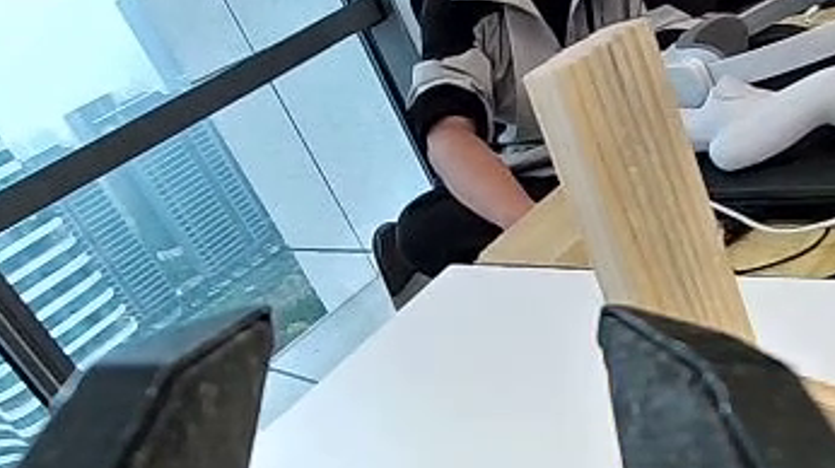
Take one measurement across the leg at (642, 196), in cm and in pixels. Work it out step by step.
Real size ≈ 3.8 cm
Endpoints: (577, 218), (701, 177)
Size in pixels = √((701 - 577)² + (218 - 177)²) = 131 px
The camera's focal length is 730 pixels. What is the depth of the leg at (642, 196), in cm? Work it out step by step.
Depth = focal length × real size / size in pixels = 730 × 3.8 / 131 = 21.2 cm
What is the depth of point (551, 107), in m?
0.204
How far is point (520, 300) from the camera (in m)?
0.593
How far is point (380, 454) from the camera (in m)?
0.495
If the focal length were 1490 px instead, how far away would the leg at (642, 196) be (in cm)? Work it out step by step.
Depth = focal length × real size / size in pixels = 1490 × 3.8 / 131 = 43.2 cm
